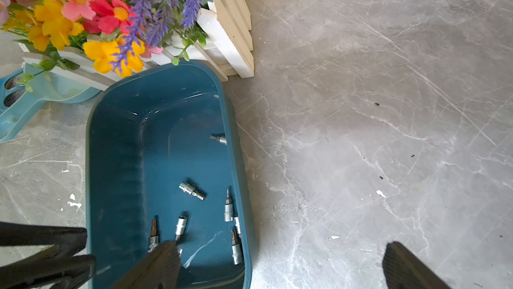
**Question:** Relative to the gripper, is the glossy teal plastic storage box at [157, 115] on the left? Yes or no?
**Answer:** Yes.

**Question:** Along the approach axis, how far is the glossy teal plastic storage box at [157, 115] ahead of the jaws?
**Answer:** About 0.218 m along the axis.

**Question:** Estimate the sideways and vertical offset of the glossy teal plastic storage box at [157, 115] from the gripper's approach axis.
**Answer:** Move the gripper 0.169 m to the left and 0.037 m down.

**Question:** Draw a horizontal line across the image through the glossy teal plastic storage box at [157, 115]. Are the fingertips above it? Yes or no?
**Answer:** No.

